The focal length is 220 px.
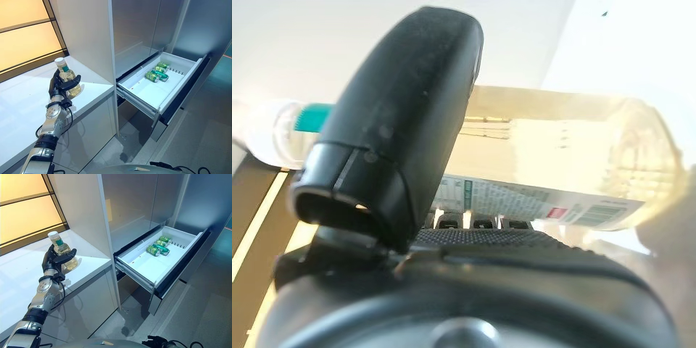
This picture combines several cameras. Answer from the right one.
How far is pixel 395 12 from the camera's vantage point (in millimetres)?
264
